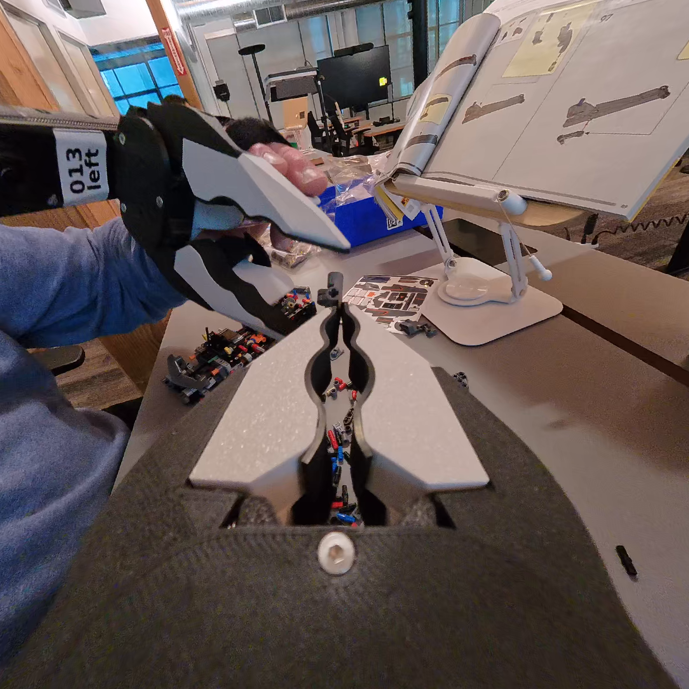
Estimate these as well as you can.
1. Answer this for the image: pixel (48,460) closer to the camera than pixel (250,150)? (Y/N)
N
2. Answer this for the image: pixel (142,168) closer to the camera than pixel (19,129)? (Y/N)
N
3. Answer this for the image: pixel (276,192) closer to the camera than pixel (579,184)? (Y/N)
Y
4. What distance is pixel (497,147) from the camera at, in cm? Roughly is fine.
Measured from the camera, pixel (497,147) is 33 centimeters away.
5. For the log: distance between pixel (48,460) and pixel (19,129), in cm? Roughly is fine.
Measured in 3D, the distance from pixel (48,460) to pixel (19,129) is 30 centimeters.
